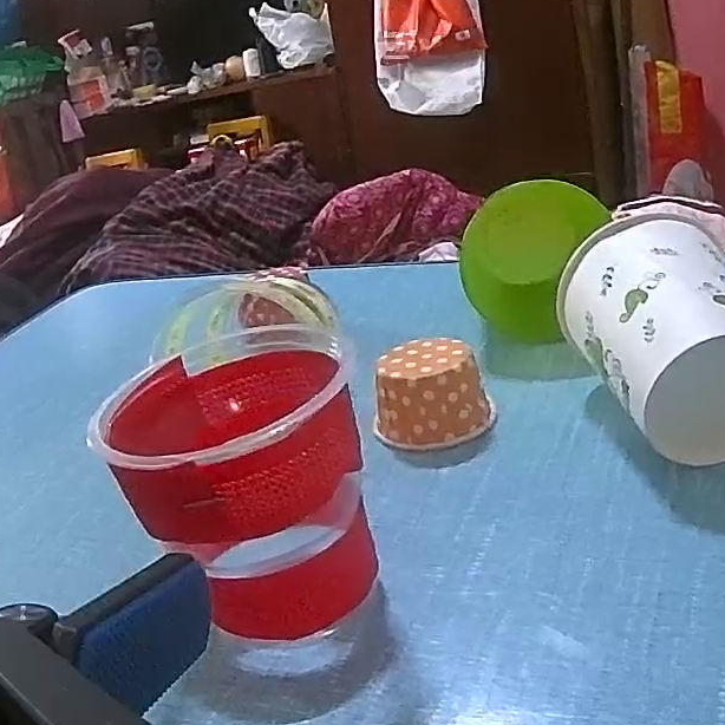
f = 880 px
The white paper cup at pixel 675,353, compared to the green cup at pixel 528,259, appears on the right side in the image.
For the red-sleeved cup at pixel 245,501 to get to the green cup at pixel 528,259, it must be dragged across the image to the right.
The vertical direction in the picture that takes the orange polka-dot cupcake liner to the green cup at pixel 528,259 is up.
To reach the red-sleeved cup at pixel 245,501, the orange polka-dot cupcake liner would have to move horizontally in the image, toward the left.
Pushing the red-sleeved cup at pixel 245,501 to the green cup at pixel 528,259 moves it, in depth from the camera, farther
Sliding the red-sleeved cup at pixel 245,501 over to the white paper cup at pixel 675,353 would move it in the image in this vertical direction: up.
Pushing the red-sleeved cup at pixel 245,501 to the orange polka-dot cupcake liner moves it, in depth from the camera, farther
